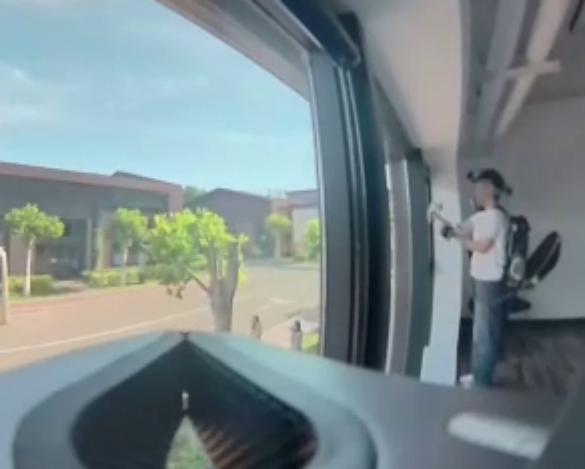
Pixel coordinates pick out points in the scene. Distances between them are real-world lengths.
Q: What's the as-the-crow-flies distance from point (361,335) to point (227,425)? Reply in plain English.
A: Around 24.4 inches.
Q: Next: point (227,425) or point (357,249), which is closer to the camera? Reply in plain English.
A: That's point (227,425).
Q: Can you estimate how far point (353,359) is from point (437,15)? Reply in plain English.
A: I get 31.2 inches.
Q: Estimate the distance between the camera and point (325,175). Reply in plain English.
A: About 25.8 inches from the camera.
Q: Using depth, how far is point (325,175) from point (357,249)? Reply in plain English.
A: Roughly 6.5 inches in a straight line.
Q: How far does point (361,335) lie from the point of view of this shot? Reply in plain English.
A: Depth: 26.3 inches.
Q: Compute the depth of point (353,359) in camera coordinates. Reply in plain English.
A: I'd estimate 26.3 inches.
